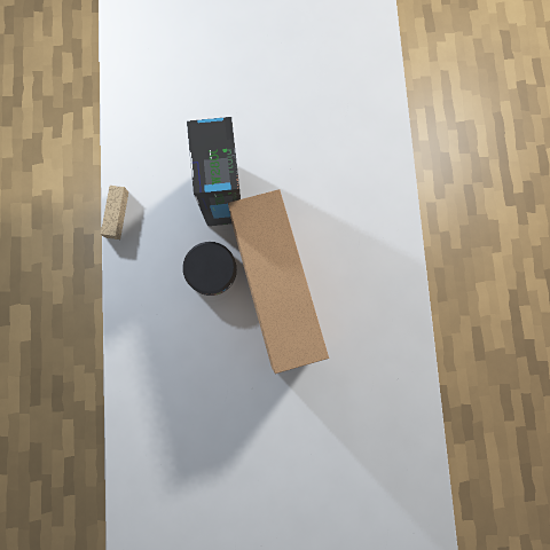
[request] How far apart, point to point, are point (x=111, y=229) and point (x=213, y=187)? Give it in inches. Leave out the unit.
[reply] 9.1
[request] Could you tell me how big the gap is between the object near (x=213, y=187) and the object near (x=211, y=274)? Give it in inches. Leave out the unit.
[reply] 1.3
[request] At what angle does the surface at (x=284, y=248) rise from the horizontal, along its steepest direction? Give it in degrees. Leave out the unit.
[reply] 0
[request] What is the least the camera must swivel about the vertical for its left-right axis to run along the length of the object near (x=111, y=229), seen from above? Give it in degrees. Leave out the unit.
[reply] 83
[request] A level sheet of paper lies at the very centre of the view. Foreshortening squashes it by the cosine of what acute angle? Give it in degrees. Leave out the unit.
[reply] 8
